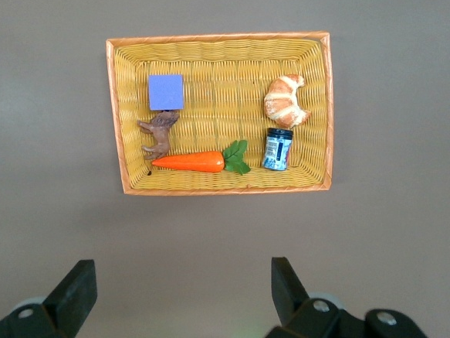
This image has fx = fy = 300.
Find the offset of the can from the fingertip point, expressed in the gripper frame.
Options: 6 inches left; 2 inches down; 16 inches forward | 6 inches left; 2 inches up; 16 inches forward | 6 inches right; 2 inches up; 16 inches forward | 6 inches right; 2 inches down; 16 inches forward
6 inches right; 2 inches up; 16 inches forward
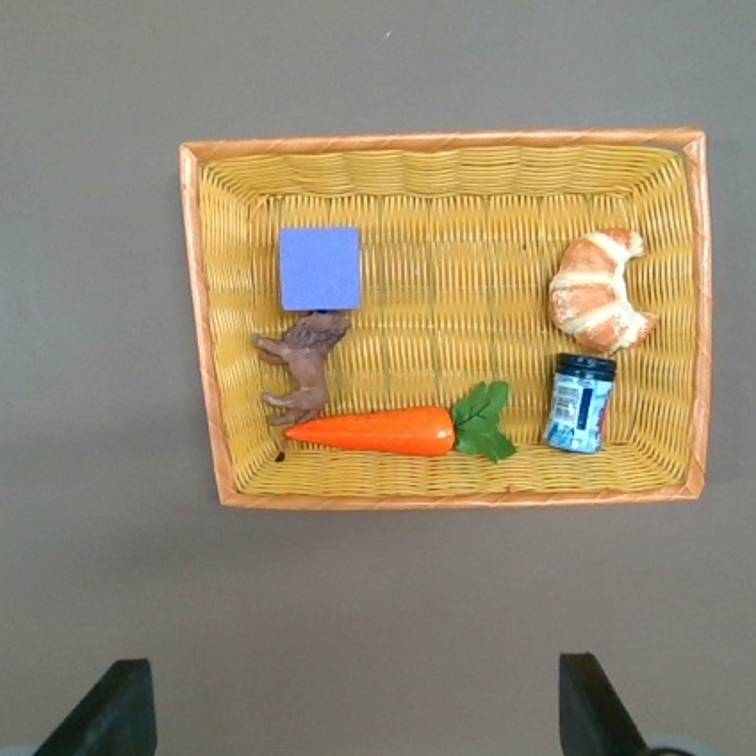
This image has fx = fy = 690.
Find the offset of the cube at pixel [320, 259] from the fingertip point, expressed in the gripper frame.
Options: 2 inches left; 5 inches down; 15 inches forward | 2 inches left; 5 inches up; 15 inches forward | 2 inches right; 5 inches up; 15 inches forward | 2 inches right; 5 inches down; 15 inches forward
2 inches left; 5 inches up; 15 inches forward
